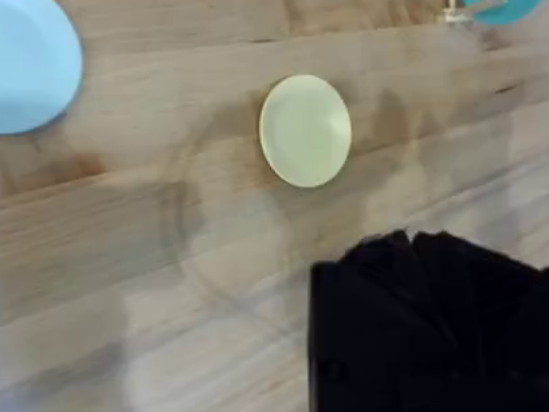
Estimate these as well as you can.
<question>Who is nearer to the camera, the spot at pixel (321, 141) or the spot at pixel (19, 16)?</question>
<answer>spot at pixel (19, 16)</answer>
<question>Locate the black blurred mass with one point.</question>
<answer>(504, 336)</answer>
